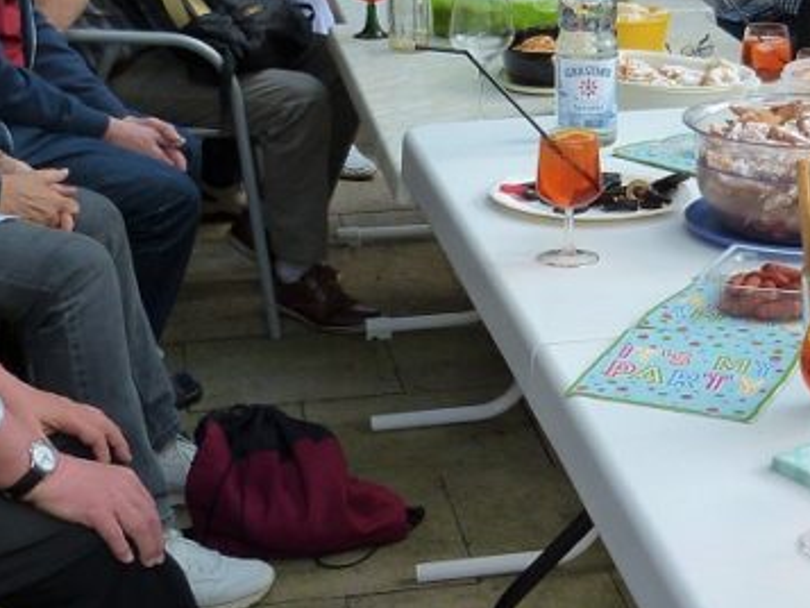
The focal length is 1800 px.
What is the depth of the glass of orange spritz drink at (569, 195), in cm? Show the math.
Endpoints: (568, 128), (568, 268)
Actual size ≈ 16.7 cm
Size in the image = 268 − 128 = 140 px
Depth = focal length × actual size / size in the image = 1800 × 16.7 / 140 = 214.7 cm
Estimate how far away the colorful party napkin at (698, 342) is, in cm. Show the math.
Endpoints: (567, 390), (799, 324)
Actual size ≈ 23.1 cm
Size in the image = √((799 − 567)² + (390 − 324)²) = 241 px
Depth = focal length × actual size / size in the image = 1800 × 23.1 / 241 = 172.5 cm
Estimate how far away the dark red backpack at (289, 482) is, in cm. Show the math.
Endpoints: (187, 476), (424, 512)
Actual size ≈ 39.5 cm
Size in the image = √((424 − 187)² + (512 − 476)²) = 240 px
Depth = focal length × actual size / size in the image = 1800 × 39.5 / 240 = 296.2 cm
